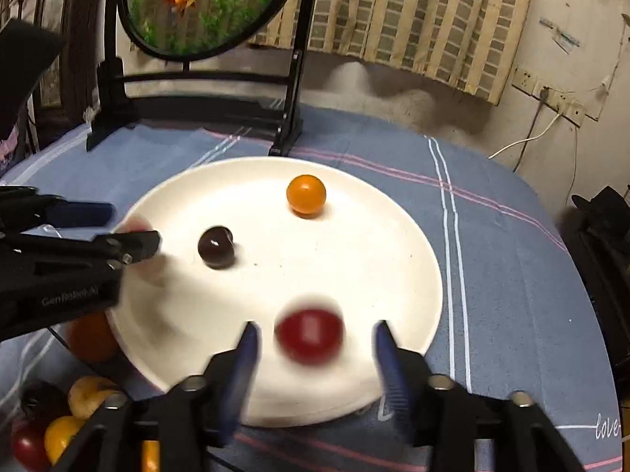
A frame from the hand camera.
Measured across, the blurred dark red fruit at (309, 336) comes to 40 millimeters.
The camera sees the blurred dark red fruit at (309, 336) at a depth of 151 millimeters.
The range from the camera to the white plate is 248 millimeters.
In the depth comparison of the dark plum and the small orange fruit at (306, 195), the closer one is the dark plum.
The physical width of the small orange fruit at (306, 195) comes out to 37 millimeters.
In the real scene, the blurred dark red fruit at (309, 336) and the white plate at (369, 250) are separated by 119 millimeters, point to point.
